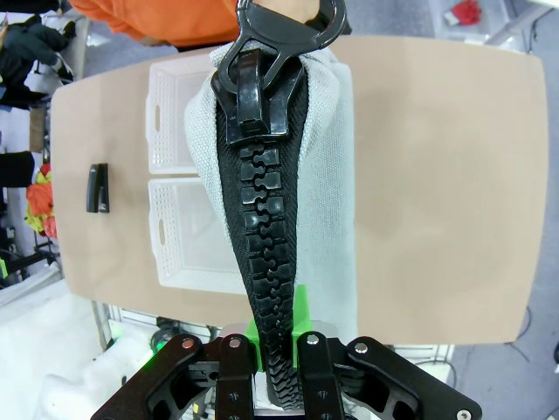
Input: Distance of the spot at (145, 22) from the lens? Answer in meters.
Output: Its depth is about 0.48 m.
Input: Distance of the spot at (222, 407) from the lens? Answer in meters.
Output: Its depth is about 0.07 m.
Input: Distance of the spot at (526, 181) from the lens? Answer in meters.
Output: Its depth is about 0.47 m.
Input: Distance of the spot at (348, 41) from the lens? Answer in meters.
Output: Its depth is about 0.50 m.
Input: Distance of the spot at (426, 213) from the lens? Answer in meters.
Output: Its depth is about 0.53 m.
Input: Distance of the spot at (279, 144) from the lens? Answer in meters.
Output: Its depth is about 0.09 m.
